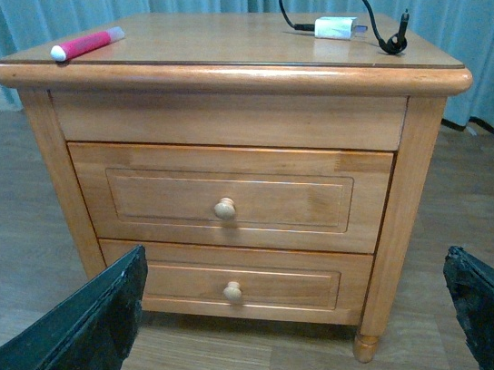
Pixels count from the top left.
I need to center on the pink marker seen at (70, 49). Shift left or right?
left
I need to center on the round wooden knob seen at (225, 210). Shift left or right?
left
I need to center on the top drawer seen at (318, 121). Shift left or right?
right
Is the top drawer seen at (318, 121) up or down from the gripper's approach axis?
down
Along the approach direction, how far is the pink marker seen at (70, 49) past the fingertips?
approx. 30.8 centimeters
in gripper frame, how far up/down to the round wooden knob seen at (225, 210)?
down by 18.4 centimeters
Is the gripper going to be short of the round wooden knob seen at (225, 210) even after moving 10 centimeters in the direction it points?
yes
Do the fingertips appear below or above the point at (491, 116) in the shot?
below
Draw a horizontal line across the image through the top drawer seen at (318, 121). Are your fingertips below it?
yes
